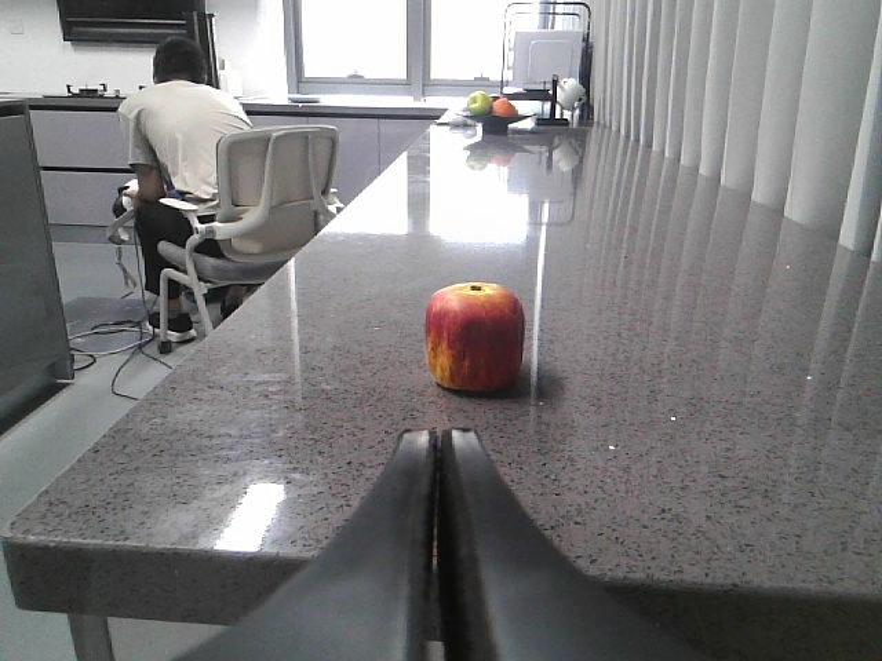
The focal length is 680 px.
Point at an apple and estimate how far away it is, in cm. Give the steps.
Location: (476, 338)
Opposite edges: (475, 282), (475, 393)
Span in pixels = 393 - 282 = 111 px
Physical span: about 7.2 cm
Depth = focal length * physical span / span in pixels = 680 * 7.2 / 111 = 44.1 cm
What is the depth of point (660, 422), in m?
0.408
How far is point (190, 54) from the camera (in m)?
2.573
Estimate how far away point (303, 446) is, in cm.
37.5
